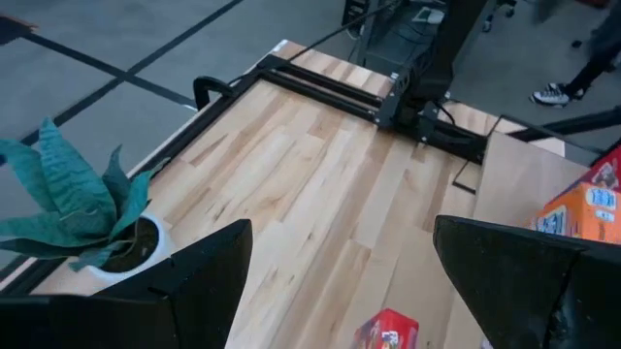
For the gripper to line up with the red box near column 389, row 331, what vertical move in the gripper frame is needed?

Down: 8.3 inches

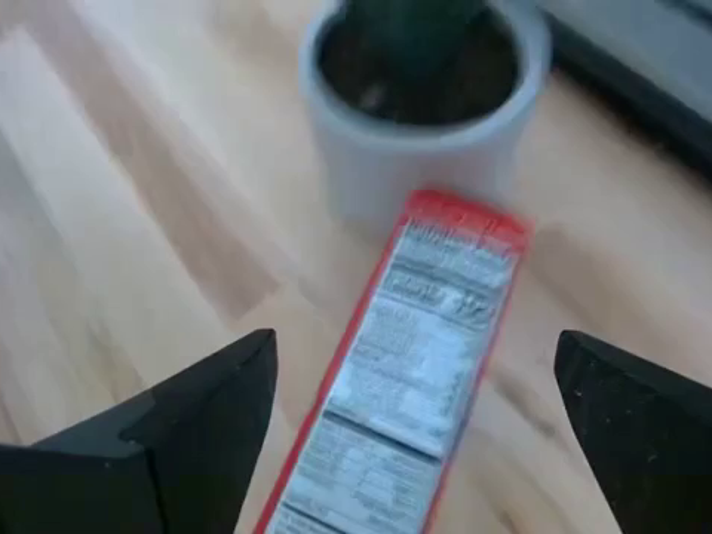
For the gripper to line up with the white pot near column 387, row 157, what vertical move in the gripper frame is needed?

Up: 1.2 inches

